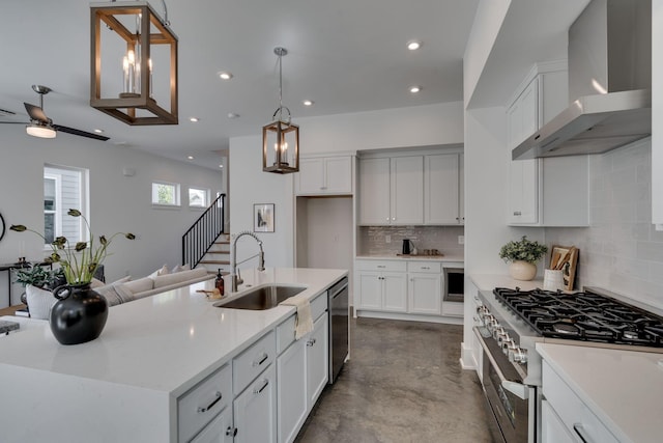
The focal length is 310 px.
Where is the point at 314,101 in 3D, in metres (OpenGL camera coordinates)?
(-0.23, 1.59, -4.14)

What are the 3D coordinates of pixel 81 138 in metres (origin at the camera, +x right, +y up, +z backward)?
(-4.51, 1.49, -5.64)

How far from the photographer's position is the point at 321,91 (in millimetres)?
3844

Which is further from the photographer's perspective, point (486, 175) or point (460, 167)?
point (460, 167)

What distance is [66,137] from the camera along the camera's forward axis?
542 cm

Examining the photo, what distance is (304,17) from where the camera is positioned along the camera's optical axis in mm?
2441

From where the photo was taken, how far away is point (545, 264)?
276cm

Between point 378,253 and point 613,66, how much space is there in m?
3.82

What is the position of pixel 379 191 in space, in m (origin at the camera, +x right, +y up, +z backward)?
(0.74, 0.46, -4.79)

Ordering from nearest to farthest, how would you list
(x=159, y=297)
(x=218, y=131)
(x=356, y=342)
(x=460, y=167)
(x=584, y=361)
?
1. (x=584, y=361)
2. (x=159, y=297)
3. (x=356, y=342)
4. (x=460, y=167)
5. (x=218, y=131)

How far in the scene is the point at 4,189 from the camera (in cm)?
458

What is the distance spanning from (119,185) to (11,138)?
182 cm

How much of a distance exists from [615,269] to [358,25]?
8.19ft

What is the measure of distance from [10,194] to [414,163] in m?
6.01

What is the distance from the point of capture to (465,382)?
2.71 meters

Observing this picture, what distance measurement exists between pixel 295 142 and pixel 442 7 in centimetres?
151

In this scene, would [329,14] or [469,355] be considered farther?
[469,355]

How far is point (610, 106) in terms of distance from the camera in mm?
1225

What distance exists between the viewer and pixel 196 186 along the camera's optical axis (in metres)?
8.56

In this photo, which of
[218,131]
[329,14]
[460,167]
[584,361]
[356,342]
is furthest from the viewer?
[218,131]

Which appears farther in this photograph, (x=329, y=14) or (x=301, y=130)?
(x=301, y=130)

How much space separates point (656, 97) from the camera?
100cm

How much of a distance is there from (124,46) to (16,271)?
3772 mm
